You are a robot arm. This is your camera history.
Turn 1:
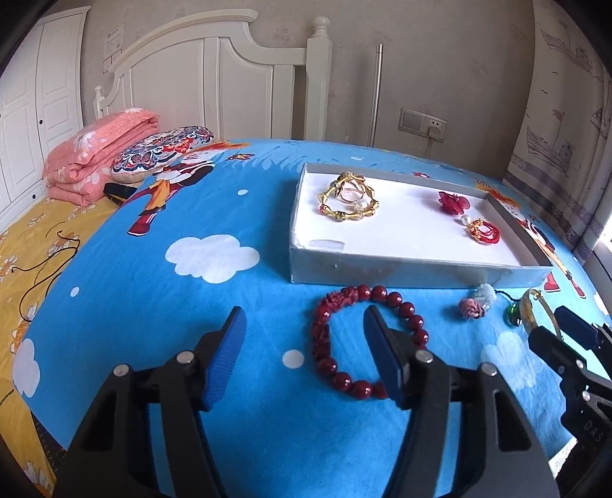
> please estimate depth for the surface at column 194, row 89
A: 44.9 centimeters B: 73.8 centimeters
B
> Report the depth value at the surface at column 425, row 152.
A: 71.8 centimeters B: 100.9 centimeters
A
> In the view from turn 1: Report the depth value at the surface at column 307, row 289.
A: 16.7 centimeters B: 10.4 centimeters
A
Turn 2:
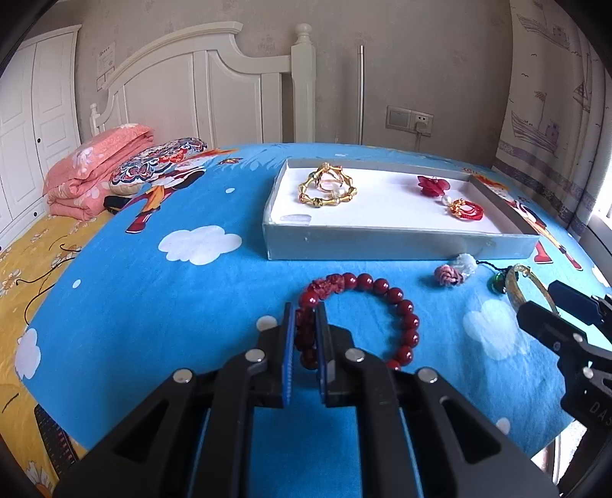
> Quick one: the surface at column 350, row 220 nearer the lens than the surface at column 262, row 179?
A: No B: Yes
B
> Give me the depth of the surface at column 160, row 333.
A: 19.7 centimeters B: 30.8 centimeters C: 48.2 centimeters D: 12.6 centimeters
D
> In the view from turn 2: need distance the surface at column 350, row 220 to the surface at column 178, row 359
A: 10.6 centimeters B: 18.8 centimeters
B
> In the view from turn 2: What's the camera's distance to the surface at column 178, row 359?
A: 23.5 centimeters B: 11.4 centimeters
B
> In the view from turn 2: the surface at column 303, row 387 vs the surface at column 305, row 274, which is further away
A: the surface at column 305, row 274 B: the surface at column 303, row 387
A
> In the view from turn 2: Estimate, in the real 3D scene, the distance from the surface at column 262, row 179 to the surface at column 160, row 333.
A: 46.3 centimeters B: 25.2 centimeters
B
